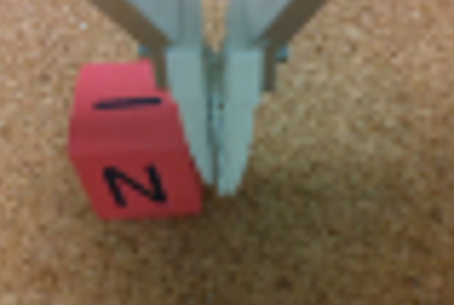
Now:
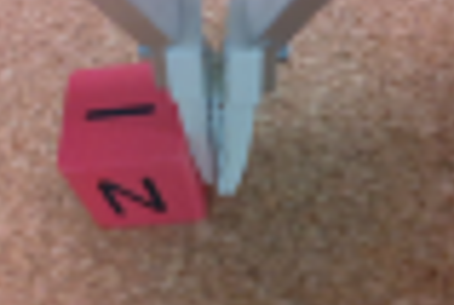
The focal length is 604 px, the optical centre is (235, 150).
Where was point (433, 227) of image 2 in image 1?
[57, 232]
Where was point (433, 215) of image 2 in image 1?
[61, 222]
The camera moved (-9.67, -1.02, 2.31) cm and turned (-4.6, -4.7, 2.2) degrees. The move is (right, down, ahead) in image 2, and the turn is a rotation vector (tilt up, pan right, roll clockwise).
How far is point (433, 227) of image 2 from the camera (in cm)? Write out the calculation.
In image 1: (57, 232)
Lens distortion: small
Without the rotation = (57, 232) rotated by (4.6, 4.7, -2.2) degrees = (113, 188)
Disparity in x = 113 − 433 = -320 px
Pixels from centre = 113 − 235 = -122 px
Depth = (focal length × move right − pixels from centre × move ahead) / disparity = (604 × (-9.67) − (-122) × 2.31) / (-320) = (-5840.68 − (-281.82)) / (-320) = -5558.86 / (-320) = 17.4 cm
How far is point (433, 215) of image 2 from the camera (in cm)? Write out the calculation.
In image 1: (61, 222)
Lens distortion: small
Without the rotation = (61, 222) rotated by (4.6, 4.7, -2.2) degrees = (116, 178)
Disparity in x = 116 − 433 = -317 px
Pixels from centre = 116 − 235 = -119 px
Depth = (focal length × move right − pixels from centre × move ahead) / disparity = (604 × (-9.67) − (-119) × 2.31) / (-317) = (-5840.68 − (-274.89)) / (-317) = -5565.79 / (-317) = 17.6 cm
